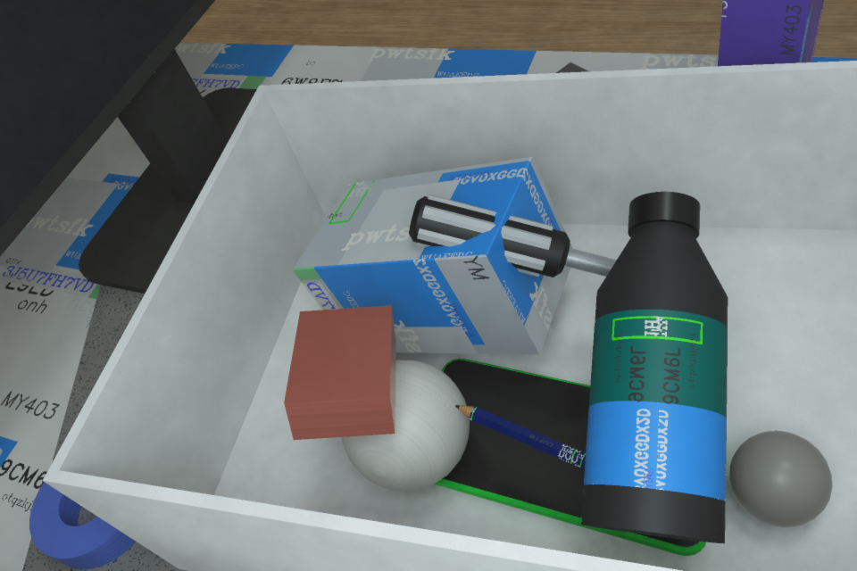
Which of the point at [167, 129] and the point at [514, 415] is the camera farther from?
the point at [167, 129]

Is distance camera to the bottle at pixel [659, 382] smaller than 20 cm? Return a boolean.
false

Say how far the bottle at pixel [659, 382] is from the screwdriver at pixel [517, 234]. Use centimetres.
~10.9 cm

Could you estimate how far the screwdriver at pixel [517, 234] is from the camera (centimetres)?
~36.1 cm

What is the distance between the ball at pixel [780, 478] and the block at pixel [343, 374], measured point to point (centimetres)?
~19.6 cm

